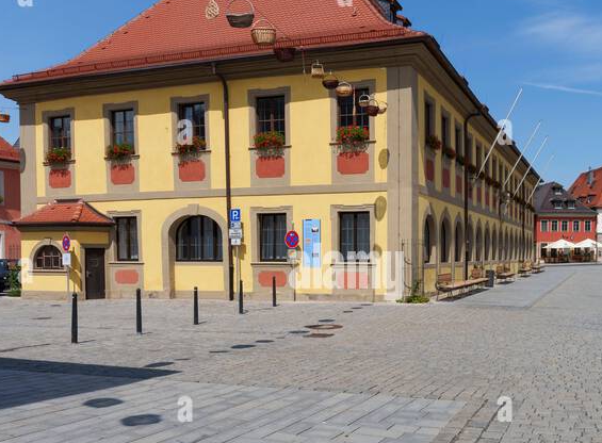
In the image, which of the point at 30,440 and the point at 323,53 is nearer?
the point at 30,440

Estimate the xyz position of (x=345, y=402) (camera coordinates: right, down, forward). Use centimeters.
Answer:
(48, 193, 773)

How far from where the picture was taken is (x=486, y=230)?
40284mm

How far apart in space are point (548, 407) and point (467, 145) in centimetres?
2731

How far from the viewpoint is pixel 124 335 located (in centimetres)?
1498

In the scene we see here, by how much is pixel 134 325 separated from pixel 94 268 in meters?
11.8

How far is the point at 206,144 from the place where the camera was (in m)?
27.2

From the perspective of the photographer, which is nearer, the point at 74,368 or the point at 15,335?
the point at 74,368

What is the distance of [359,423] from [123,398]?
277cm

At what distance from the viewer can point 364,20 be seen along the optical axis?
85.5 feet

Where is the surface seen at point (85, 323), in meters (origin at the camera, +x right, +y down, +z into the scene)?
(-5.20, 2.50, 18.17)

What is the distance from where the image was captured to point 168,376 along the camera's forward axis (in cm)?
959

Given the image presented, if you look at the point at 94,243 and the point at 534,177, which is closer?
the point at 94,243

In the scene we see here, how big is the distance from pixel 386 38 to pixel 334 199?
210 inches

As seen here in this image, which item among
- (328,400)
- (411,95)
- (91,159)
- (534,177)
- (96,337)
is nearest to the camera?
(328,400)

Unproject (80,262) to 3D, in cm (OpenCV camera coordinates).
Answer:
(-810, 158, 2794)

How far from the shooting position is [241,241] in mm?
25338

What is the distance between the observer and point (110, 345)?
43.6 ft

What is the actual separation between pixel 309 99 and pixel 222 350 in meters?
15.0

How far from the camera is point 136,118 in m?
28.5

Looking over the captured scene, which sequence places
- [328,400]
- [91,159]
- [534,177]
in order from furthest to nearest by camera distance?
[534,177] → [91,159] → [328,400]

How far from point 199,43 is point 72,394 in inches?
865

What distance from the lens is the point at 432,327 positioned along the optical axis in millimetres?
16273
